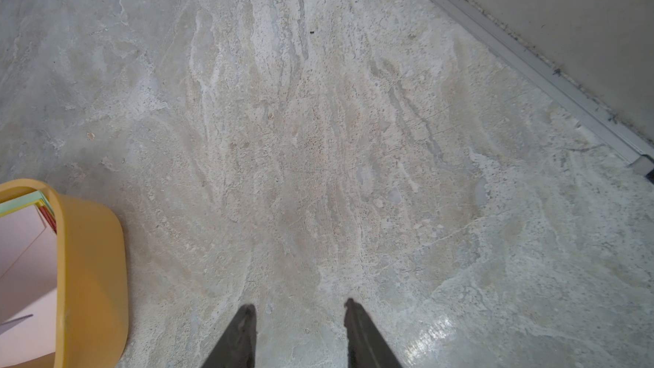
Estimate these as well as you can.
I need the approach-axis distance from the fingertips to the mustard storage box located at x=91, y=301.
2.3 inches
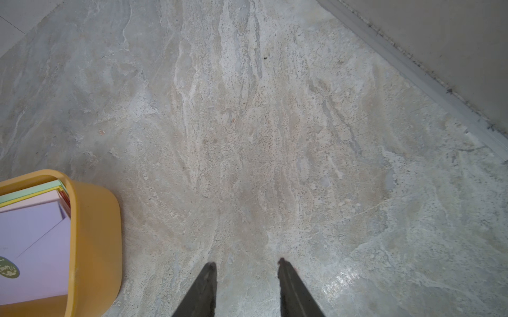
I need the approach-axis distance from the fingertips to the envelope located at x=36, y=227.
2.8 inches
